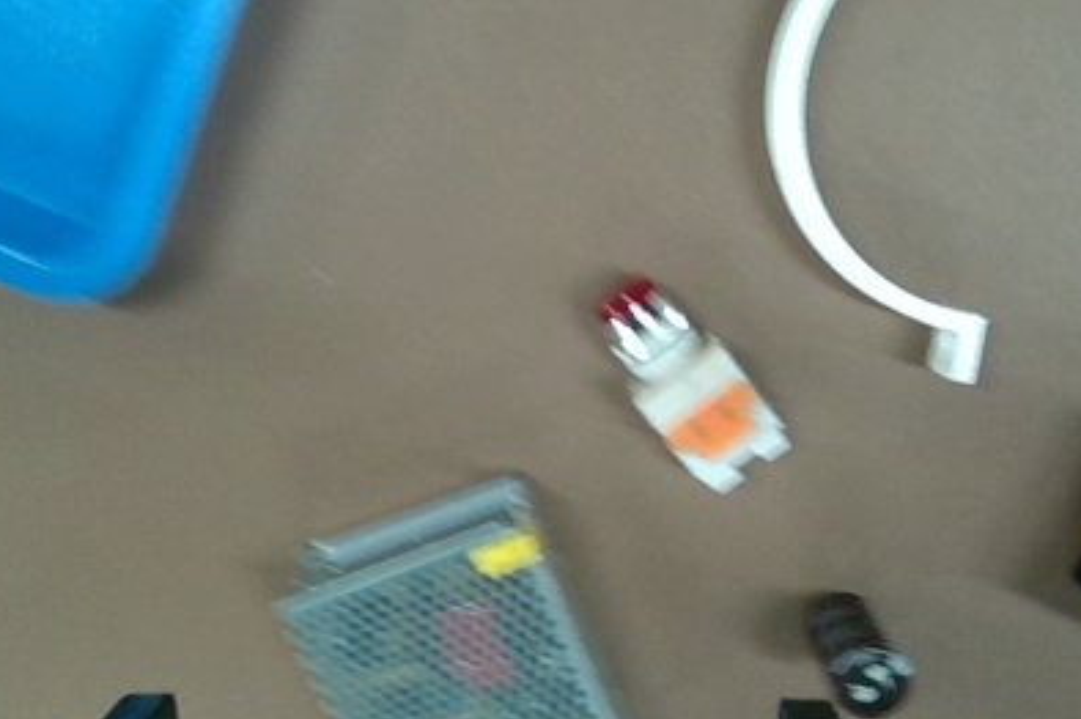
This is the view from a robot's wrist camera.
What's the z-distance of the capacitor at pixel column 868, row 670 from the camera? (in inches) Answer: 15.1in or so.
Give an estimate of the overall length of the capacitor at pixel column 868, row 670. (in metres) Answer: I'd guess 0.049m.
